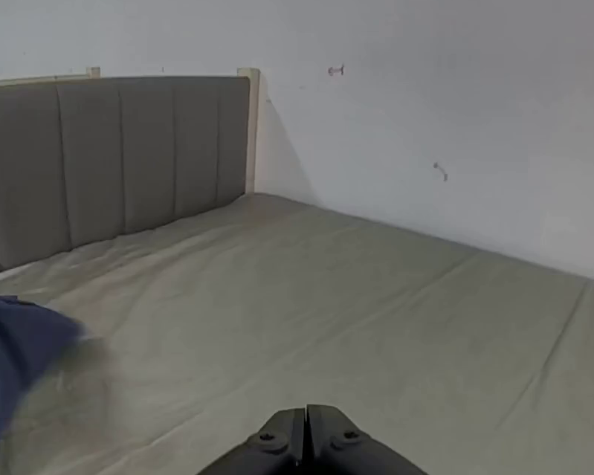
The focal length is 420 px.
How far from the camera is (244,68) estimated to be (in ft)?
4.03

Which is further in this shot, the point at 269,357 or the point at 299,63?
the point at 299,63

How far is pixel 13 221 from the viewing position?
0.70 m

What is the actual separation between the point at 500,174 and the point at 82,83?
0.97 meters

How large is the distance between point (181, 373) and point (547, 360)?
0.54 metres

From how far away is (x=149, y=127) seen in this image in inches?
36.51

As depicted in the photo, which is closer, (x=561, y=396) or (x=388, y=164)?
(x=561, y=396)

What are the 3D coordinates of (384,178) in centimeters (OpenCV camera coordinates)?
(23.8, -16.1, 112.4)

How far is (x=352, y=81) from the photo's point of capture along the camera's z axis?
42.97 inches

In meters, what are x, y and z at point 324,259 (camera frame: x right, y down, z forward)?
(0.057, 0.047, 0.878)

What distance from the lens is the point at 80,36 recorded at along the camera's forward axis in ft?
5.55

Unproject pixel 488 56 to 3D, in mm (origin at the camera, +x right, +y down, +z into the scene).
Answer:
(456, -432, 884)

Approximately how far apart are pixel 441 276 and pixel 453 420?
41.6cm

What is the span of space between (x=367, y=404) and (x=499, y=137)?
744mm

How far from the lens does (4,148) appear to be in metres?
0.65

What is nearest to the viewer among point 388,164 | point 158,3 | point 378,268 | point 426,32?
point 378,268

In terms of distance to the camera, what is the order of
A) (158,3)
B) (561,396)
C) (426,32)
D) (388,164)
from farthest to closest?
(158,3)
(388,164)
(426,32)
(561,396)

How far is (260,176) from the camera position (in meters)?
1.34

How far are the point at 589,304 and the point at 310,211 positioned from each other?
75.7 centimetres

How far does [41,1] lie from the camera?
183.5 centimetres

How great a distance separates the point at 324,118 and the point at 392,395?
85.7 cm

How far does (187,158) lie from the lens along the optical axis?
106.1cm

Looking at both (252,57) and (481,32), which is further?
(252,57)
